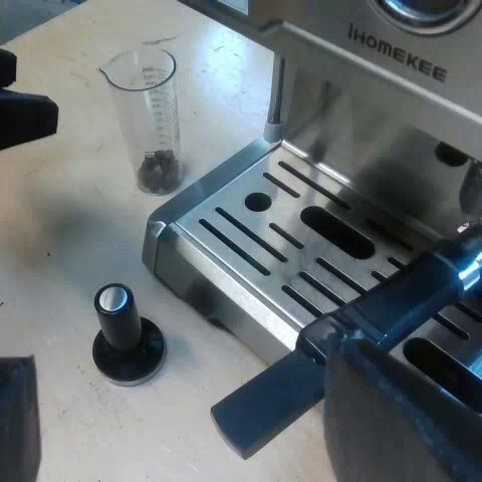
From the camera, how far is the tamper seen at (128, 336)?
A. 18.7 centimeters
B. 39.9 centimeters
B.
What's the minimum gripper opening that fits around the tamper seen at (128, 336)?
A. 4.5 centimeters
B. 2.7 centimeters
A.
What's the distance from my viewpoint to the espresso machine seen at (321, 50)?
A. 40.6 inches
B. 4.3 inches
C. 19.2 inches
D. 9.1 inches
D.
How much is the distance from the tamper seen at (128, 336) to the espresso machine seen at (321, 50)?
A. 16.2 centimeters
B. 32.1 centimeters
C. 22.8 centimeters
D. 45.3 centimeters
C.
